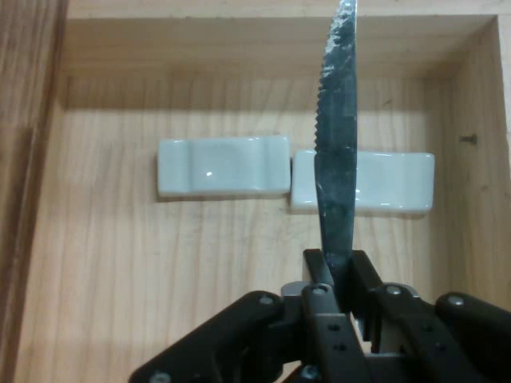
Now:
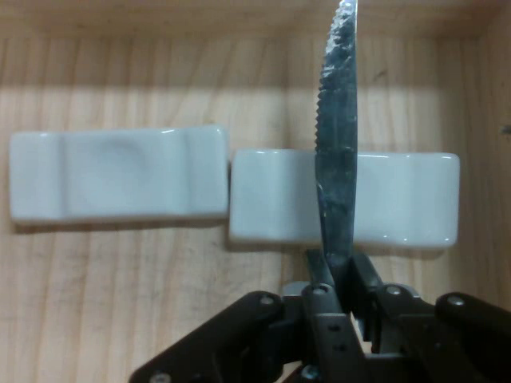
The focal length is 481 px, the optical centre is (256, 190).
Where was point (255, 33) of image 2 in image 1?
[306, 76]
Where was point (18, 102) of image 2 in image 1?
[155, 120]
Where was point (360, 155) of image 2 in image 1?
[372, 154]
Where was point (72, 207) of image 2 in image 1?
[194, 185]
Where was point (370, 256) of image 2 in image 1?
[379, 218]
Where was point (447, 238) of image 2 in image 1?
[427, 205]
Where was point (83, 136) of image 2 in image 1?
[202, 142]
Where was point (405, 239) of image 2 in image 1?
[400, 206]
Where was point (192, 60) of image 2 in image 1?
[265, 93]
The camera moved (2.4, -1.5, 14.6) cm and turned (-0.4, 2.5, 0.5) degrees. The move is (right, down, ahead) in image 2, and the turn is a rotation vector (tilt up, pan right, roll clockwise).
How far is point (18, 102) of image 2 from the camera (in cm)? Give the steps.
In image 1: (155, 120)
Lens distortion: small
Corrected for the turn = (155, 120) rotated by (0.4, -2.5, -0.5) degrees = (132, 117)
Parallax in x = 132 − 18 = 114 px
Pixels from centre = 132 − 256 = -124 px
Depth = (focal length × move right − pixels from centre × move ahead) / parallax = (481 × 2.4 − (-124) × 14.6) / 114 = (1154.4 − (-1810.4)) / 114 = 2964.8 / 114 = 26.0 cm
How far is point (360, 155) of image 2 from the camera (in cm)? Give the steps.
In image 1: (372, 154)
Lens distortion: small
Corrected for the turn = (372, 154) rotated by (0.4, -2.5, -0.5) degrees = (350, 150)
Parallax in x = 350 − 360 = -10 px
Pixels from centre = 350 − 256 = 94 px
Depth = (focal length × move right − pixels from centre × move ahead) / parallax = (481 × 2.4 − 94 × 14.6) / (-10) = (1154.4 − 1372.4) / (-10) = -218 / (-10) = 21.8 cm
